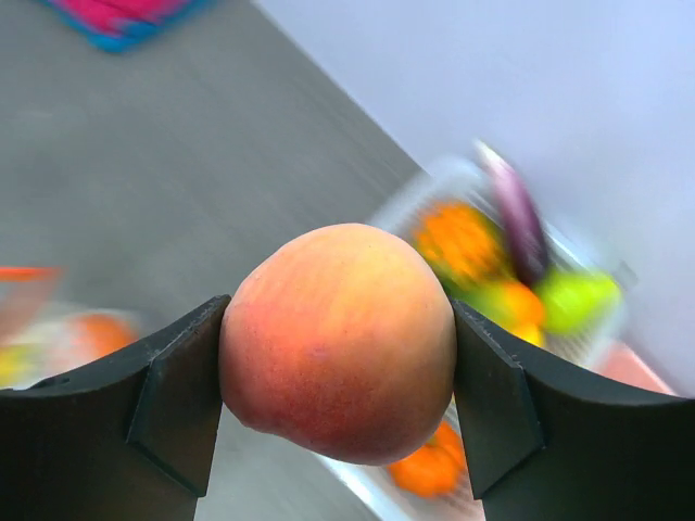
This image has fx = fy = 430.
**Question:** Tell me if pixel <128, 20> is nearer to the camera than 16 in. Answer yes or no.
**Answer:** no

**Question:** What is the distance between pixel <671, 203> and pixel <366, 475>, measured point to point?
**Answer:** 14.5 in

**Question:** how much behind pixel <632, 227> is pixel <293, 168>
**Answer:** 5.9 in

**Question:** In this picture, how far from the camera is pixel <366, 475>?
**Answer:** 14.6 in

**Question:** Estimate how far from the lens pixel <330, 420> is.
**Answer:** 4.2 in

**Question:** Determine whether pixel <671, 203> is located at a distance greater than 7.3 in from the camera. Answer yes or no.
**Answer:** yes

